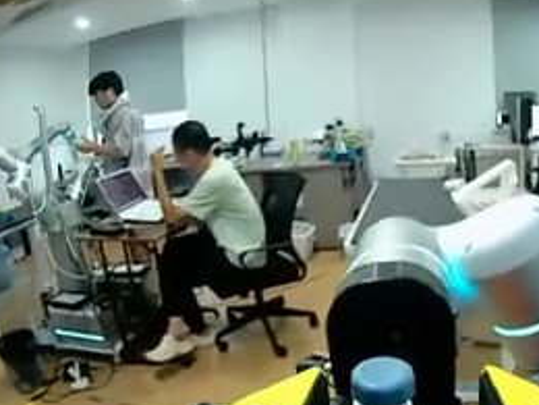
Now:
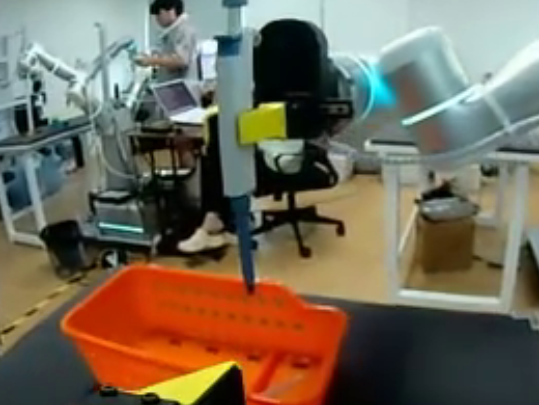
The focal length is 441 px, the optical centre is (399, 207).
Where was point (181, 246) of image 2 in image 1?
[148, 355]
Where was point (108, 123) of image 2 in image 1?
[54, 218]
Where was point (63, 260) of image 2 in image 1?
[22, 374]
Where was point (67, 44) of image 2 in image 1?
[6, 123]
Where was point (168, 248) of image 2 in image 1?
[133, 356]
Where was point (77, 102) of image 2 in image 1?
[19, 198]
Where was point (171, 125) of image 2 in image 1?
[121, 224]
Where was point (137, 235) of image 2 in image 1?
[98, 343]
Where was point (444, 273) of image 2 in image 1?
hidden
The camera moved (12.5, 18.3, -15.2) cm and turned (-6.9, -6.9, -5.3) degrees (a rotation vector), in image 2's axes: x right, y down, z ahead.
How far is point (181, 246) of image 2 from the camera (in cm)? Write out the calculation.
Same point in image 1: (148, 355)
Lens distortion: too large to triangulate
Estimated depth ≈ 215.1 cm
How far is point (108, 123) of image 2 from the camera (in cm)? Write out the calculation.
Same point in image 1: (54, 218)
Lens distortion: too large to triangulate
Estimated depth ≈ 233.5 cm
